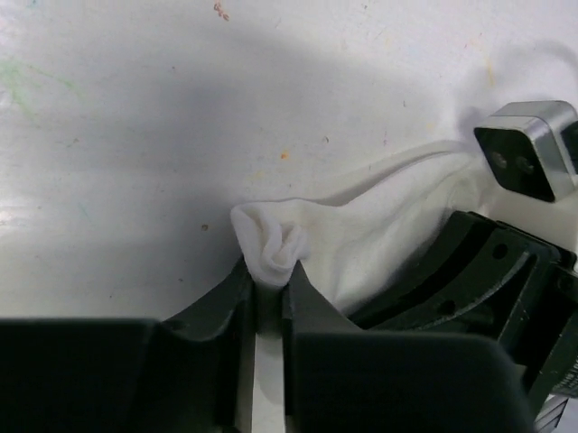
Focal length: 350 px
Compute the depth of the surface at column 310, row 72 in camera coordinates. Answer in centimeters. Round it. The surface at column 310, row 72 sits 14 cm from the camera.
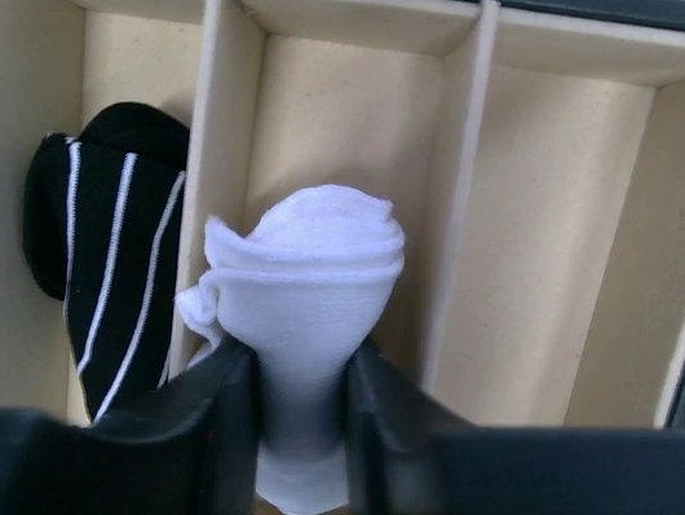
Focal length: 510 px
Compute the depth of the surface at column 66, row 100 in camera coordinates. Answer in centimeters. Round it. The surface at column 66, row 100 sits 15 cm from the camera.
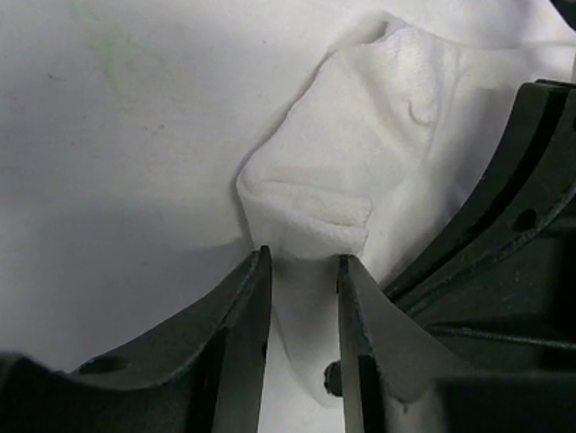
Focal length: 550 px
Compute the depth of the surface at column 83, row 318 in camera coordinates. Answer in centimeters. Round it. The surface at column 83, row 318 sits 14 cm from the camera.
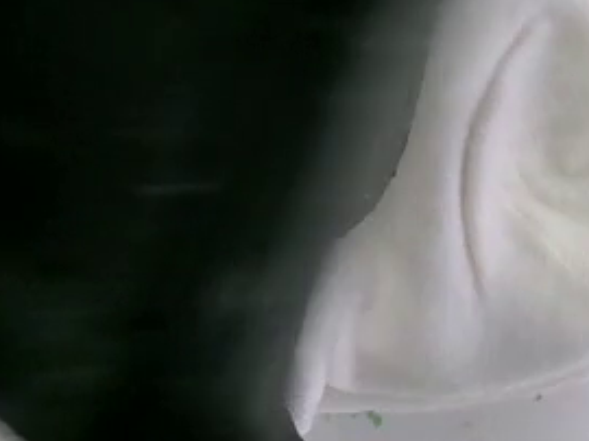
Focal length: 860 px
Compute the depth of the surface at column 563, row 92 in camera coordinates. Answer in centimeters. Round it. The surface at column 563, row 92 sits 16 cm from the camera.
